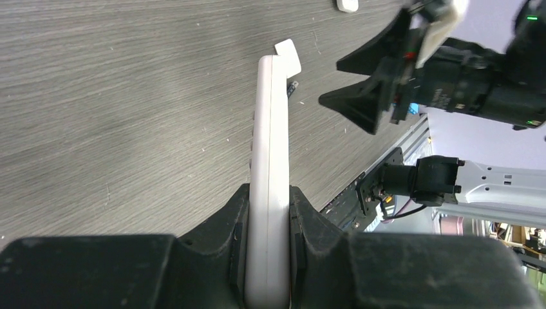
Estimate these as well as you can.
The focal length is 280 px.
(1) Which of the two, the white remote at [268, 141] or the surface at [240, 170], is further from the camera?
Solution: The surface at [240, 170]
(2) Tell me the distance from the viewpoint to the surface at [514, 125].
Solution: 263 mm
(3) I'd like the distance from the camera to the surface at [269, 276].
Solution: 94 mm
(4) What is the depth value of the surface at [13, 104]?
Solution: 204 mm
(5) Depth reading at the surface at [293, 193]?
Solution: 125 mm
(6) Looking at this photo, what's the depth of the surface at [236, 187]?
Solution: 342 mm
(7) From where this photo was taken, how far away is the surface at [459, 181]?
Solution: 459 mm
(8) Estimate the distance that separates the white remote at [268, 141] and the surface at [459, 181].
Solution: 459 mm
